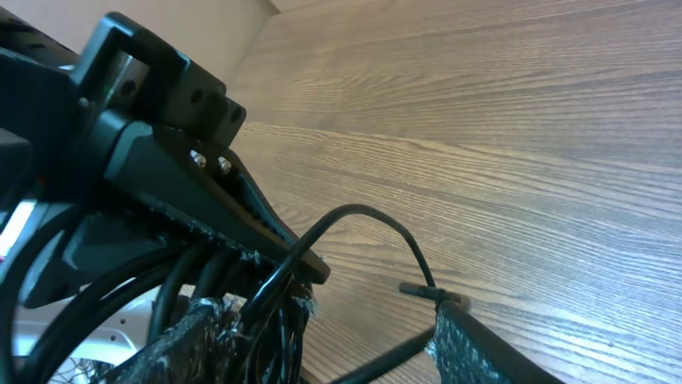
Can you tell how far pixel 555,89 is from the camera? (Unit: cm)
By my estimate, pixel 555,89 is 42.5 centimetres from the camera.

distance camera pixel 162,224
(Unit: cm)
Pixel 162,224 sits 11.5 centimetres from the camera.

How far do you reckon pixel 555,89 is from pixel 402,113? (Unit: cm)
The straight-line distance between pixel 555,89 and pixel 402,113 is 21.2 centimetres.

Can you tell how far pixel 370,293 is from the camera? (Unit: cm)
The camera is separated from pixel 370,293 by 45.1 centimetres.

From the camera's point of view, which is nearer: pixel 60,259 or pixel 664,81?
Of pixel 60,259 and pixel 664,81, the shallower in depth is pixel 60,259.

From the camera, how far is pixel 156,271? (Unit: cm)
The depth at pixel 156,271 is 10.9 centimetres.

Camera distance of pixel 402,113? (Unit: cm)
From the lens, pixel 402,113 is about 55.7 centimetres away.

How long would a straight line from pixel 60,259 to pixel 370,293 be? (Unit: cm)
From pixel 60,259 to pixel 370,293 it is 38.2 centimetres.

